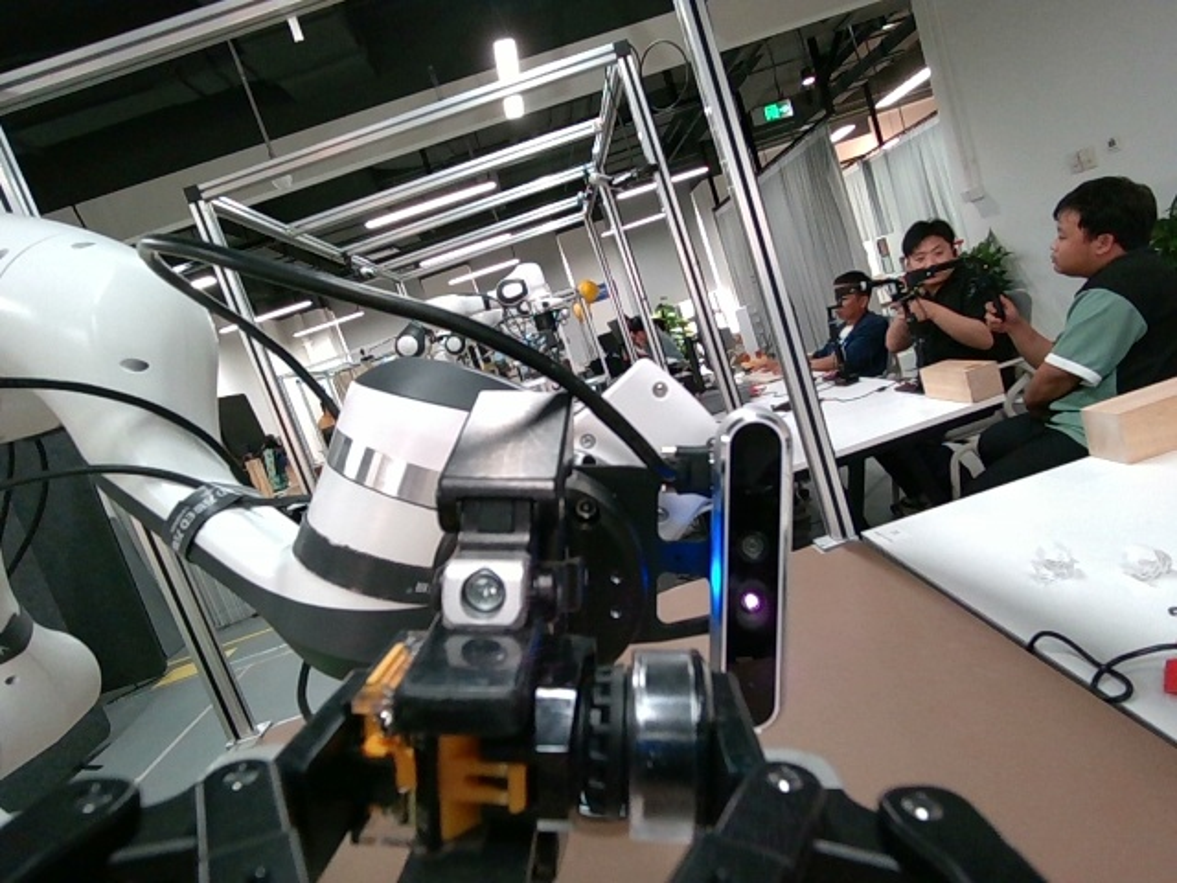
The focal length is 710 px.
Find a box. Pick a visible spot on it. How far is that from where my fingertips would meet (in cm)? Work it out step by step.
Where the fingertips would meet: pixel (545, 704), depth ≈ 16.4 cm
Box: pixel (1130, 427), depth ≈ 123.7 cm
Forward = object depth − fingertip depth = 123.7 − 16.4 = 107.3 cm
Right of the fingertips ≈ 95.4 cm
Down from the fingertips ≈ -9.0 cm
Straight-line distance = √(forward² + right² + down²) = √(107.3² + 95.4² + (-9.0)²) = 143.9 cm
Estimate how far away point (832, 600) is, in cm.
109.3
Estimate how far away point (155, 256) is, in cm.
21.5
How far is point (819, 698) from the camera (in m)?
0.859
